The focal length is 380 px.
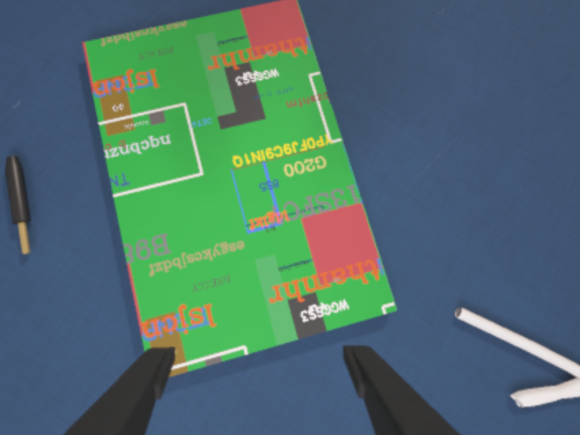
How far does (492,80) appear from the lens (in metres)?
0.254

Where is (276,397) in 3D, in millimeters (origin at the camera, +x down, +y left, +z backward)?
(97, 8, -211)

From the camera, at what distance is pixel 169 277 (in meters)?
0.202

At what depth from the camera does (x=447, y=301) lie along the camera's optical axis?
23.0cm

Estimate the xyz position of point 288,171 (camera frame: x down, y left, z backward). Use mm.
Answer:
(-27, 1, -218)

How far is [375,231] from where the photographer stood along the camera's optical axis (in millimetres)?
230

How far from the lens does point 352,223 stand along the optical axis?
0.219 metres

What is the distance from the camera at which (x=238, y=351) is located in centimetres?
20.2

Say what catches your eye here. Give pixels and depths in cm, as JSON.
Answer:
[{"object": "book", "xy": [232, 185], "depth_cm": 21.3}, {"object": "plug", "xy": [18, 199], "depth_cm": 19.8}]

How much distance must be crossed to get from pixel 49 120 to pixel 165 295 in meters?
0.128

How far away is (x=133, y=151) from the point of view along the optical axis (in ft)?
0.683

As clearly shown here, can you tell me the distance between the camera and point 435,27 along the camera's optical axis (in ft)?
0.834
